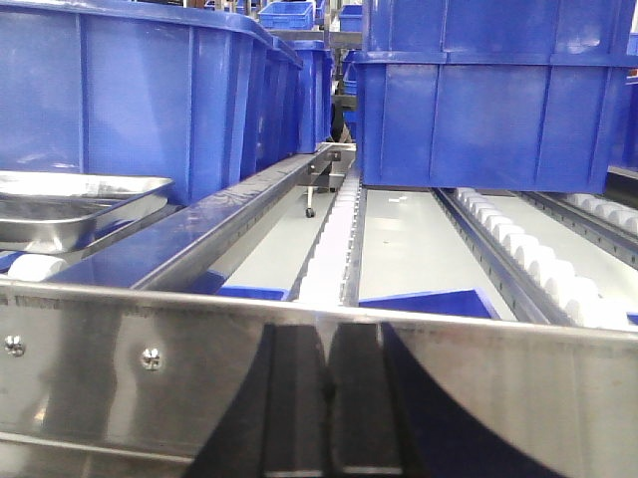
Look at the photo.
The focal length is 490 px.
So which is further, point (199, 375) or point (394, 374)? Format: JSON

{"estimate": "point (199, 375)"}

For point (508, 83) and point (160, 72), how much farther from the camera is the first? In cm, please. Format: JSON

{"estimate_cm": 18.8}

Is point (163, 330) less than 10cm away from where the picture was taken? Format: JSON

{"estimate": false}

How far away from the viewer does point (605, 74) sit? In cm, please. Format: JSON

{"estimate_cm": 59.2}

Tell me the distance from the camera to point (373, 356). In cm, please. Format: JSON

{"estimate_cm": 9.7}

Between point (605, 74) and point (163, 330), how far is it? In cm, please. Format: JSON

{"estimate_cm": 62.0}

What is the true 3D distance from point (373, 356) to point (160, 72)? In cm, please. Format: JSON

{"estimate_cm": 38.9}

Report the point-to-point distance between point (199, 375) and point (394, 374). In cm, please. Format: JSON

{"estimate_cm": 10.0}

